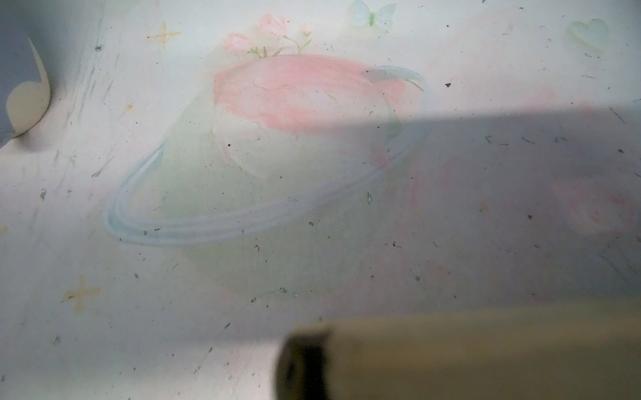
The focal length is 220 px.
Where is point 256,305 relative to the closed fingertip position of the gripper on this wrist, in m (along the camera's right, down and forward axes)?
(-0.038, 0.006, 0.063)

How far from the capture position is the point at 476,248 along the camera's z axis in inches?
6.43

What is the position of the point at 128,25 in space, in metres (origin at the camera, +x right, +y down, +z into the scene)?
(-0.178, -0.176, 0.219)

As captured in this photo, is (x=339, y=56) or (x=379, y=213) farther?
(x=339, y=56)

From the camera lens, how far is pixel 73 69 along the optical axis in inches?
8.18

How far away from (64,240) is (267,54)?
0.218 m

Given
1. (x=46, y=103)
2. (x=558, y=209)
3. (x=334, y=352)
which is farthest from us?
(x=46, y=103)

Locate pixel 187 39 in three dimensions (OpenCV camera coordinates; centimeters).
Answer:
(-11.8, -15.9, 21.3)

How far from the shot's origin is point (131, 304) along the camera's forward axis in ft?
0.522

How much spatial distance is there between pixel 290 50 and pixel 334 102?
6.6 centimetres

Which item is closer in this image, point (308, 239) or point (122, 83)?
point (308, 239)

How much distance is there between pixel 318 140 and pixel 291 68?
0.240 ft

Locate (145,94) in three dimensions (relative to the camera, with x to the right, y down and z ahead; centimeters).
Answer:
(-14.8, -10.3, 20.0)

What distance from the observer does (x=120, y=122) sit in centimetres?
19.4

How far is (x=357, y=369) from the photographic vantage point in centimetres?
14.3

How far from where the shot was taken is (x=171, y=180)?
180mm

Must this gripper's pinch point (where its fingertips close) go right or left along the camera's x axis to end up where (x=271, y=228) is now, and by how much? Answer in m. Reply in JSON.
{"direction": "left", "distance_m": 0.030}

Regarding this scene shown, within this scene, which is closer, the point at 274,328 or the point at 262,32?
the point at 274,328

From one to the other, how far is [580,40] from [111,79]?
42.4 centimetres

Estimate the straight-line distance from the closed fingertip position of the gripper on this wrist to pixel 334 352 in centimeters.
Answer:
6.3

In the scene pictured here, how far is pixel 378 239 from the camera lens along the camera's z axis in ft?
0.544

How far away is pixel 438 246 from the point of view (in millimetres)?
164

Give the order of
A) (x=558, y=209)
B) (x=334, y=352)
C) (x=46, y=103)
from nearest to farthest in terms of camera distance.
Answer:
(x=334, y=352), (x=558, y=209), (x=46, y=103)

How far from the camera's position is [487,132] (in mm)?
185

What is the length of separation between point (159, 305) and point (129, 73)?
0.196 m

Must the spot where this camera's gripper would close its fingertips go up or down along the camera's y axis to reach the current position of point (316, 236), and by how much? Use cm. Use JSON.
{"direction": "up", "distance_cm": 3.8}

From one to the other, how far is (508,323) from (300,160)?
0.181 metres
